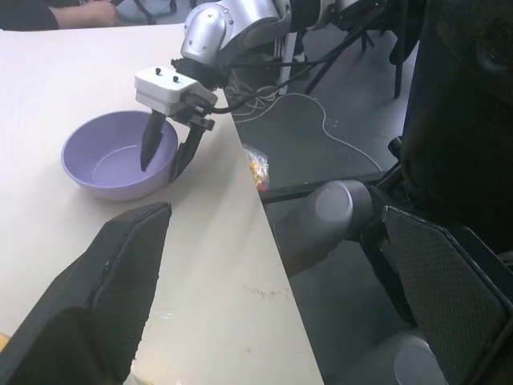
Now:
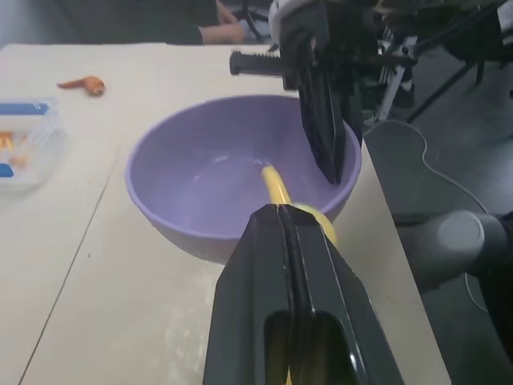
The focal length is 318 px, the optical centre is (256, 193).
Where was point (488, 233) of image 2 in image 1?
[356, 201]
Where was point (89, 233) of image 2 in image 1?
out of view
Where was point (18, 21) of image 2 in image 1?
out of view
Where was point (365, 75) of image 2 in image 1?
moved
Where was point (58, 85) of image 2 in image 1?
out of view
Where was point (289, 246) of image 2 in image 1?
on the gripper
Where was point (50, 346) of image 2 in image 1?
out of view
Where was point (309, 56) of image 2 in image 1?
moved
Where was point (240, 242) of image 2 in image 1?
on the gripper
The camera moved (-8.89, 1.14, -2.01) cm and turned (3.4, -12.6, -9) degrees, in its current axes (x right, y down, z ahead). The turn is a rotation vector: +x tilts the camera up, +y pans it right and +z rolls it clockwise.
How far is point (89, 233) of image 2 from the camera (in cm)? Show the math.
In image 1: out of view, so can't triangulate
Depth by eye ≈ 34.1 cm
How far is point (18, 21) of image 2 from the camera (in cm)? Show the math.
In image 1: out of view, so can't triangulate
Depth by eye ≈ 81.1 cm
